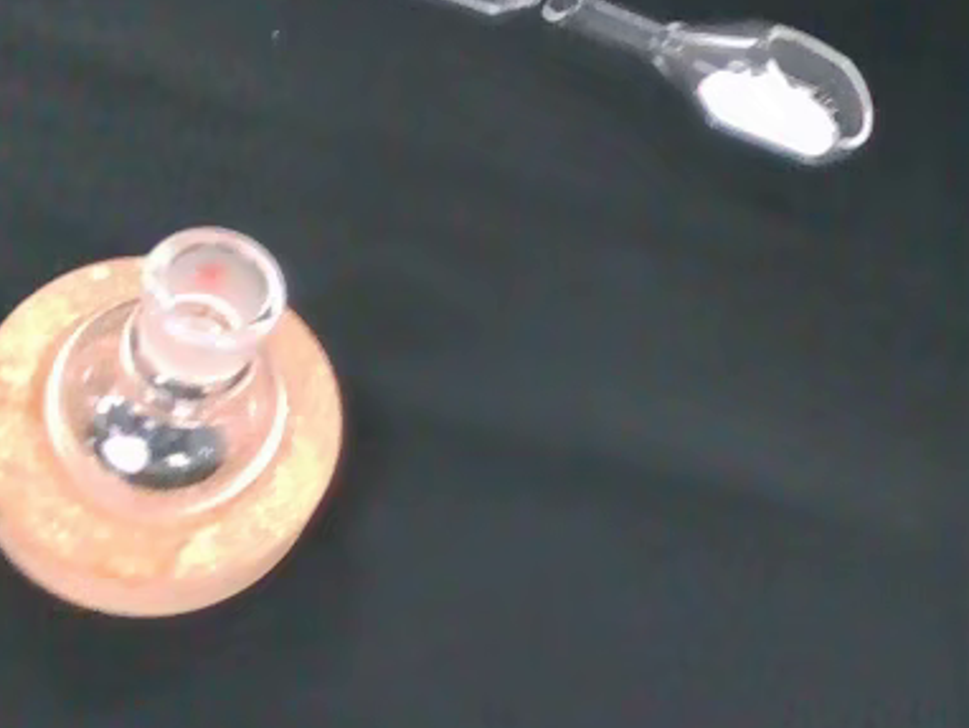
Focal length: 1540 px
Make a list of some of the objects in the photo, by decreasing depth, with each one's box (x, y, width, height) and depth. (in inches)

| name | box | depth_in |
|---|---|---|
| white powder | [698, 63, 142, 97] | 19.1 |
| clear glass flask | [43, 228, 246, 295] | 12.8 |

